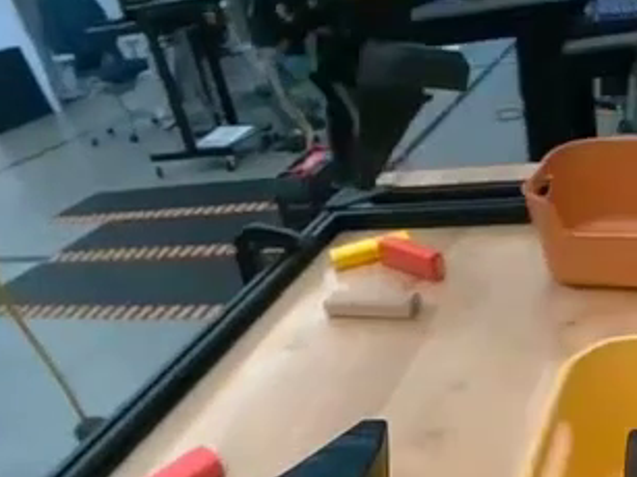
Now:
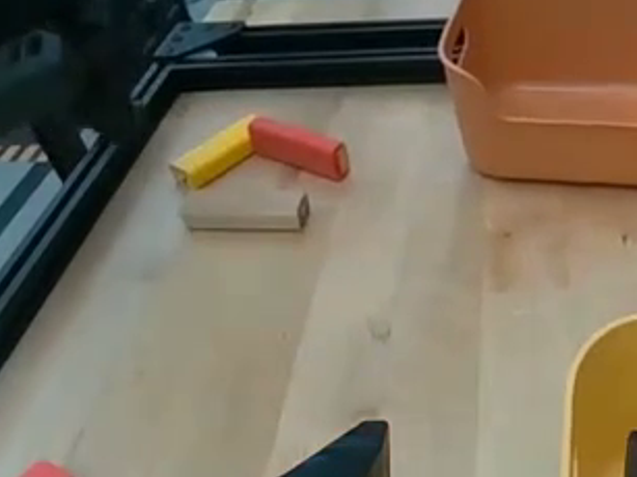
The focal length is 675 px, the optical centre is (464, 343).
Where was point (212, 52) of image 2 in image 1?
[368, 203]
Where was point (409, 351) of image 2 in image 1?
[477, 397]
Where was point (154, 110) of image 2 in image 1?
[319, 241]
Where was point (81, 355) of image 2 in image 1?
[240, 392]
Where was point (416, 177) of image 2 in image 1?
[506, 284]
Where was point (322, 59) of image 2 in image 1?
[448, 206]
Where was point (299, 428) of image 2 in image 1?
hidden
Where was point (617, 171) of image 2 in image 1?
out of view
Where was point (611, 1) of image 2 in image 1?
out of view
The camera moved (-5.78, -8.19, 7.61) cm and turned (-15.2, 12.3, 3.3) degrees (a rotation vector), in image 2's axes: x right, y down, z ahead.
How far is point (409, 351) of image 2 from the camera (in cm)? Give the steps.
Same point in image 1: (477, 397)
Lens distortion: small
Without the rotation = (477, 397) rotated by (15.2, -12.3, -3.3) degrees = (327, 219)
Disparity in y = 219 - 351 = -132 px
Pixels from centre = 219 - 343 = -124 px
Depth = (focal length × move down - pixels from centre × move ahead) / disparity = (675 × (-8.19) - (-124) × 7.61) / (-132) = (-5528.25 - (-943.64)) / (-132) = -4584.61 / (-132) = 34.7 cm
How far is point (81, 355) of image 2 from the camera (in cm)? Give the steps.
Same point in image 1: (240, 392)
Lens distortion: small
Without the rotation = (240, 392) rotated by (15.2, -12.3, -3.3) degrees = (57, 225)
Disparity in y = 225 - 355 = -130 px
Pixels from centre = 225 - 343 = -118 px
Depth = (focal length × move down - pixels from centre × move ahead) / disparity = (675 × (-8.19) - (-118) × 7.61) / (-130) = (-5528.25 - (-897.98)) / (-130) = -4630.27 / (-130) = 35.6 cm
